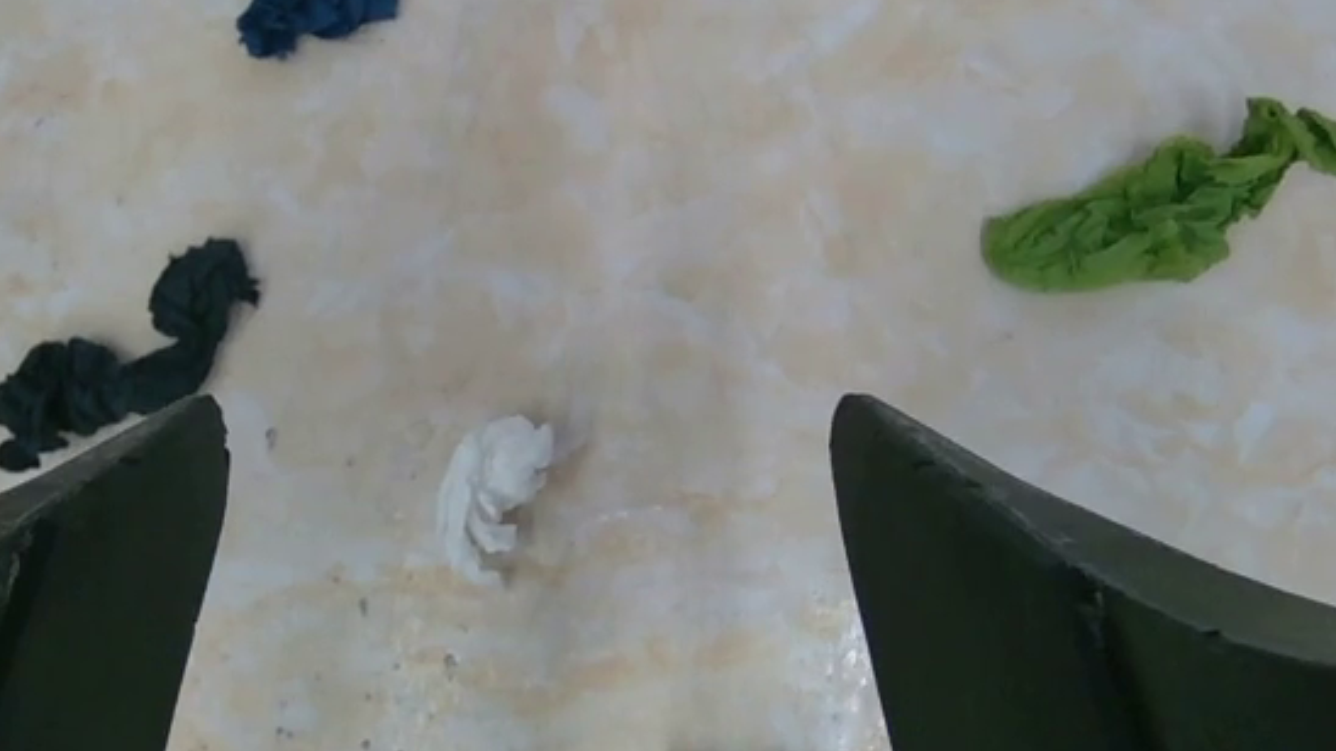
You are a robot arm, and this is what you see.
### Counting sideways only, which of the white scrap at (493, 491) or the green scrap at (1169, 208) sits farther from the left side of the frame?
(a) the white scrap
(b) the green scrap
b

### If x-coordinates increased from the right edge toward the left edge, would the green scrap at (1169, 208) have a lower x-coordinate than the white scrap at (493, 491)?
(a) no
(b) yes
b

### If the picture loses rows of pixels from its bottom, does the green scrap at (1169, 208) outlast the white scrap at (493, 491)?
(a) no
(b) yes
b

